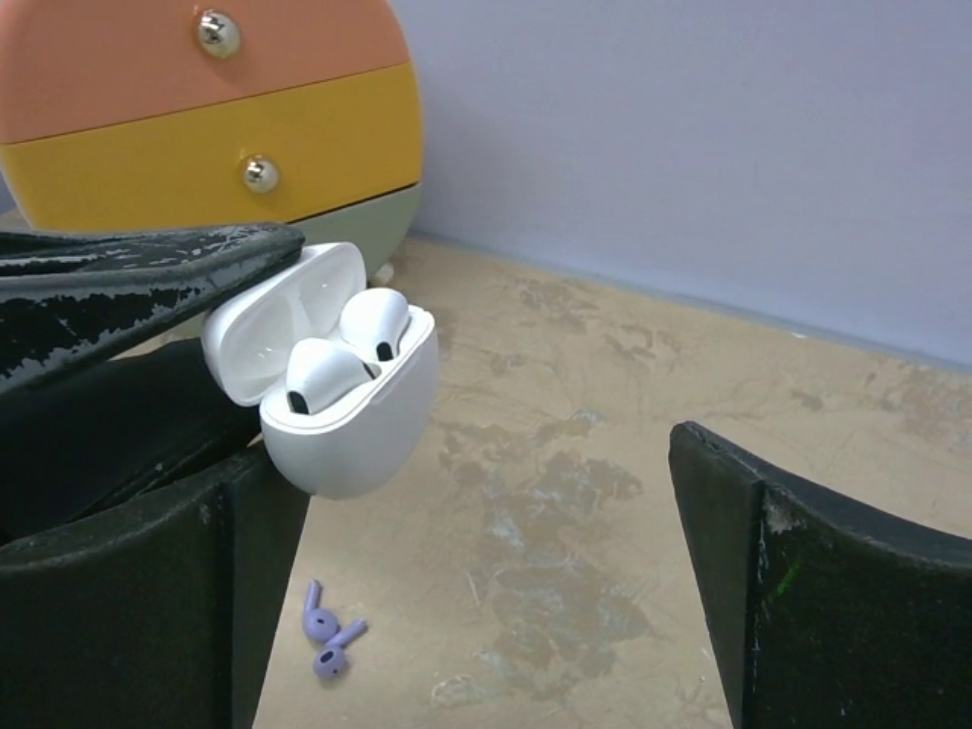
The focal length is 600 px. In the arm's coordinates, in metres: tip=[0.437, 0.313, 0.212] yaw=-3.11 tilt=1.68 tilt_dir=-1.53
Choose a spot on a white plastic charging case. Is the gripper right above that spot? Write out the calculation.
White plastic charging case: pixel (342, 451)
Spot straight below the gripper: (486, 690)
Error right in the picture ≈ -0.029 m
Error up in the picture ≈ -0.025 m, ignoring height (the point only appears above the landing spot because of the viewpoint)
Picture right, in the arm's axes = (cos(yaw), sin(yaw)) = (cos(-3.11), sin(-3.11)) = (-1.000, -0.032)
Picture up, in the arm's axes = (-sin(yaw), cos(yaw)) = (0.032, -1.000)
Move = error right × picture right + error up × picture up = -0.029 × (-1.000, -0.032) + (-0.025) × (0.032, -1.000) = (0.028, 0.026) m
Target = tip + move = (0.437, 0.313) + (0.028, 0.026) = (0.465, 0.339) m
Distance to move = √(0.028² + 0.026²) = 0.038 m
Lined up (within 0.02 m)? 0.038 ≥ 0.02, so no
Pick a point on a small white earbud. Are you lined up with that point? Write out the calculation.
Small white earbud: pixel (372, 325)
Spot straight below the gripper: (486, 690)
Error right in the picture ≈ -0.026 m
Error up in the picture ≈ 0.003 m
Picture right, in the arm's axes = (cos(yaw), sin(yaw)) = (cos(-3.11), sin(-3.11)) = (-1.000, -0.032)
Picture up, in the arm's axes = (-sin(yaw), cos(yaw)) = (0.032, -1.000)
Move = error right × picture right + error up × picture up = -0.026 × (-1.000, -0.032) + 0.003 × (0.032, -1.000) = (0.026, -0.002) m
Target = tip + move = (0.437, 0.313) + (0.026, -0.002) = (0.463, 0.311) m
Distance to move = √(0.026² + (-0.002)²) = 0.026 m
Lined up (within 0.02 m)? 0.026 ≥ 0.02, so no
